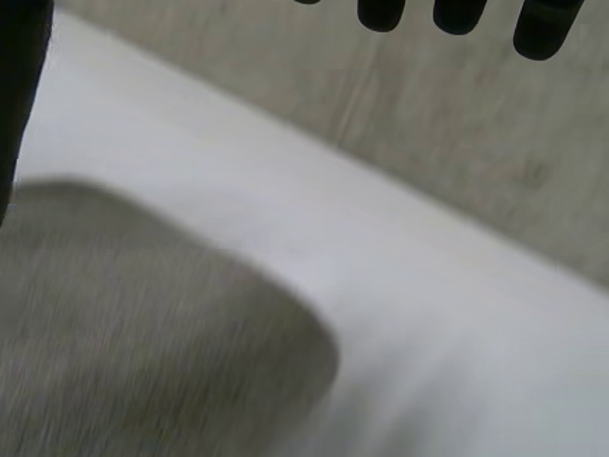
The spot at pixel <107, 86> appears at a camera distance of 0.57 m.
The camera is separated from the spot at pixel <540, 168> by 0.54 m.
In this image, the depth of the spot at pixel <530, 430> is roughly 0.30 m.
The distance of the spot at pixel <107, 86> from the spot at pixel <325, 2> is about 0.26 m.
The distance from the spot at pixel <432, 180> to the spot at pixel <575, 397> is 0.30 m.
The z-distance from the camera to the spot at pixel <325, 2> is 0.61 m.
